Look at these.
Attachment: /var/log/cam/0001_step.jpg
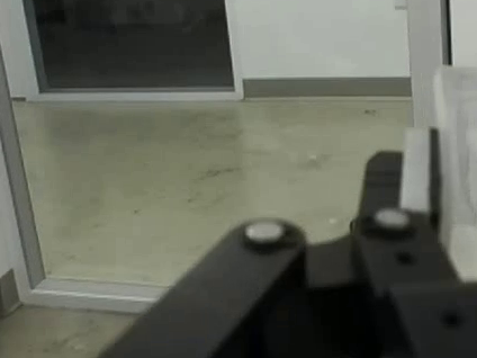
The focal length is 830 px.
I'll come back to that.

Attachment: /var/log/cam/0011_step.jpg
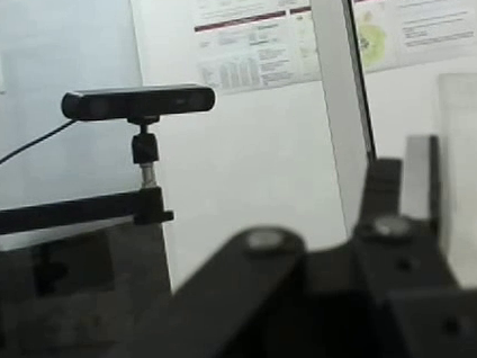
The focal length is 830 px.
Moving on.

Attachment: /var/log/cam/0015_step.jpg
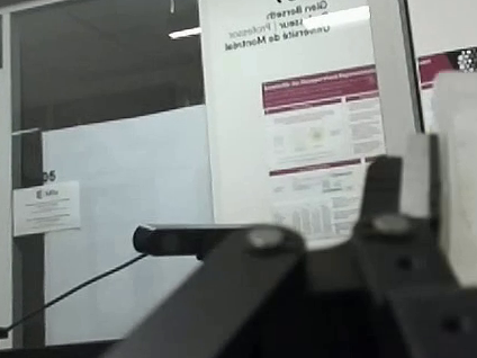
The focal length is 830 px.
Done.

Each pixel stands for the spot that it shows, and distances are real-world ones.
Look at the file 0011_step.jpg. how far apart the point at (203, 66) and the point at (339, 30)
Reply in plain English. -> Somewhere around 1.50 meters.
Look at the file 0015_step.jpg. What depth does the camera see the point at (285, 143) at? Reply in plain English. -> Somewhere near 3.10 meters.
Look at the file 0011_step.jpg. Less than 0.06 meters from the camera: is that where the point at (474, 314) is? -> No.
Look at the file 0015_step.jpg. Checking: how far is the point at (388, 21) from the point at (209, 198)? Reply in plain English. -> About 1.63 meters, straight-line.
